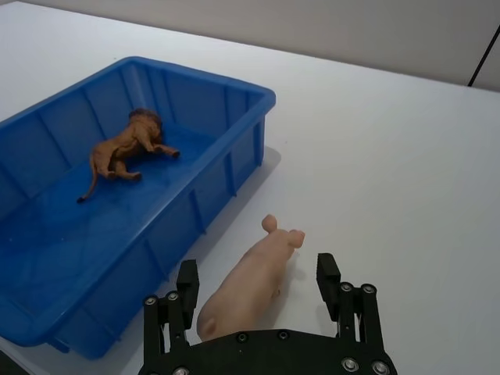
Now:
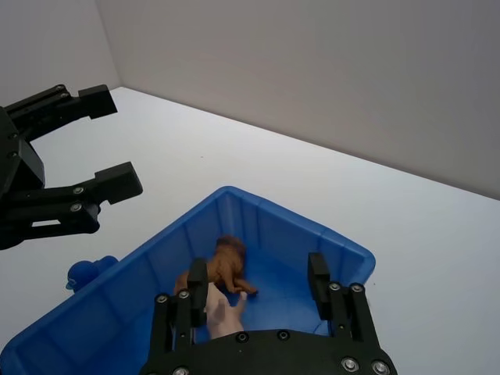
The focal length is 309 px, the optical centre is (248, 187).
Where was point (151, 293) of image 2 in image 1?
[56, 165]
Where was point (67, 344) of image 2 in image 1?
out of view
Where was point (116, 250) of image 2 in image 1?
hidden
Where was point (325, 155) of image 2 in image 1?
[242, 49]
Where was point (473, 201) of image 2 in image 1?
[377, 74]
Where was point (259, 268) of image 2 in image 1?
[175, 139]
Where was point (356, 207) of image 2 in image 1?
[271, 86]
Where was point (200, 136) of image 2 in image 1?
[110, 41]
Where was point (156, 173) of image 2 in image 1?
[61, 76]
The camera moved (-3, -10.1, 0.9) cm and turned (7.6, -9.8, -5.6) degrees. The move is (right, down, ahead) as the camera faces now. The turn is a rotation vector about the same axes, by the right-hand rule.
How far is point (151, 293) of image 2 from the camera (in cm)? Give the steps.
In image 1: (56, 165)
Lens distortion: small
With the camera's turn undone = (56, 165) rotated by (-7.6, 9.8, 5.6) degrees = (124, 192)
Shift in y = 192 − 293 = -101 px
Pixels from centre = 192 − 187 = 5 px
Depth = (focal length × move down − pixels from centre × move ahead) / shift = (309 × (-10.1) − 5 × 0.9) / (-101) = (-3120.9 − 4.5) / (-101) = -3125.4 / (-101) = 30.9 cm
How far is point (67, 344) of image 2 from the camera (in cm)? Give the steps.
In image 1: out of view, so can't triangulate
Depth ≈ 25.2 cm
